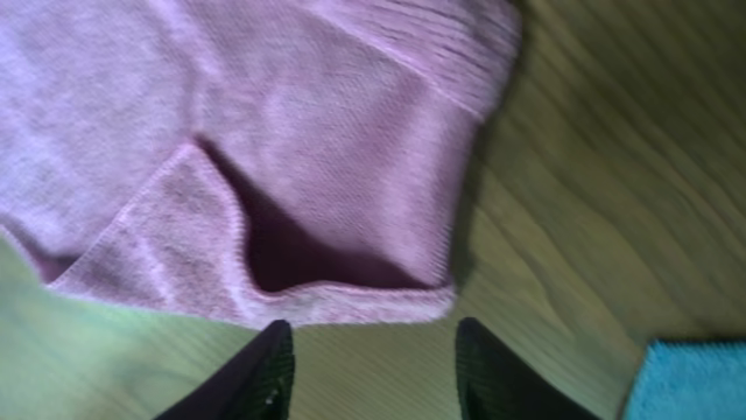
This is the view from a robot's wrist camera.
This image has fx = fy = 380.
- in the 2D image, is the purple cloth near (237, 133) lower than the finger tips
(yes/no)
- no
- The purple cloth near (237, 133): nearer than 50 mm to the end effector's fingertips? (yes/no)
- no
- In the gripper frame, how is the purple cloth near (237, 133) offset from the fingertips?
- 59 mm to the left, 32 mm up and 92 mm forward
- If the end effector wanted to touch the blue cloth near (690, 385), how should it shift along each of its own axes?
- 159 mm to the right, 86 mm down and 63 mm forward
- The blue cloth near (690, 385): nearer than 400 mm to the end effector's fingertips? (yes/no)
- yes
